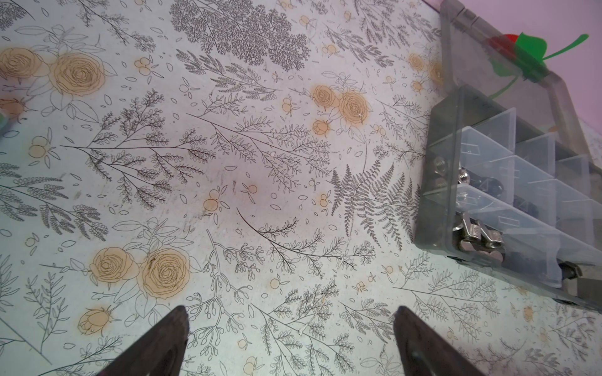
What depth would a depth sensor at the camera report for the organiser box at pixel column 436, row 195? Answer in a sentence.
The distance from the camera to the organiser box at pixel column 436, row 195 is 0.245 metres.
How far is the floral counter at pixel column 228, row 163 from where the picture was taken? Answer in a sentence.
The floral counter at pixel column 228, row 163 lies at roughly 0.214 metres from the camera.
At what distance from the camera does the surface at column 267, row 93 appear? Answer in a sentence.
Measured from the camera, the surface at column 267, row 93 is 0.238 metres away.
